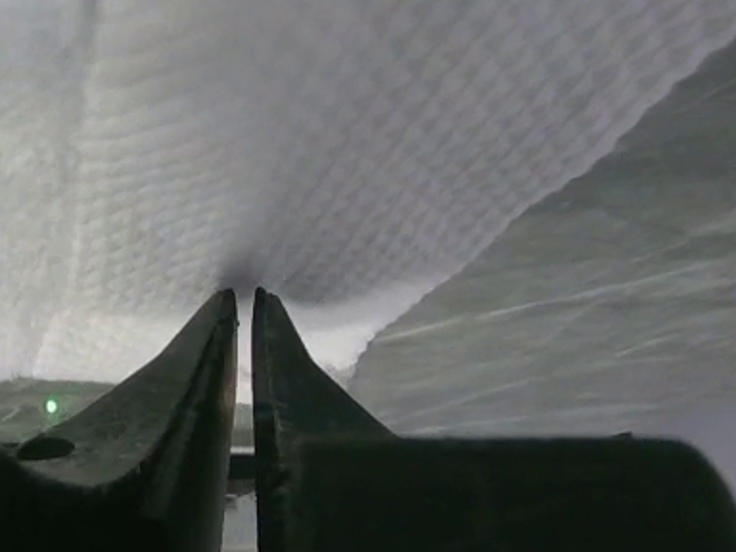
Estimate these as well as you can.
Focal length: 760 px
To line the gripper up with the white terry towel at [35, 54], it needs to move 2.2 cm to the left.
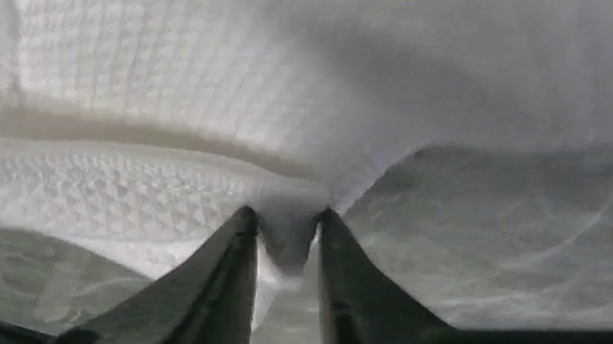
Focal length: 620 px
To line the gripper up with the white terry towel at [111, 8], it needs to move 3.1 cm to the left.
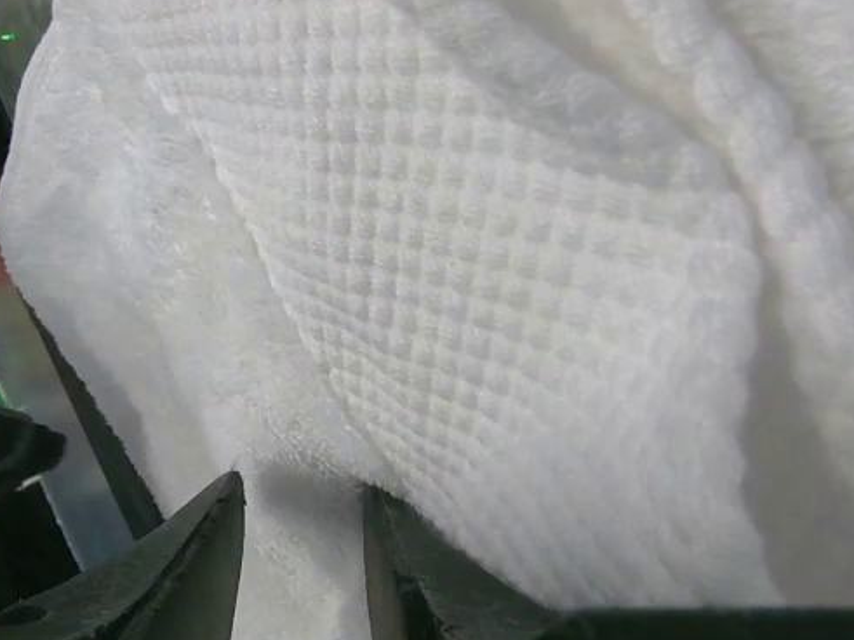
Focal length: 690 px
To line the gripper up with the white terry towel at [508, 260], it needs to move 2.7 cm to the right.
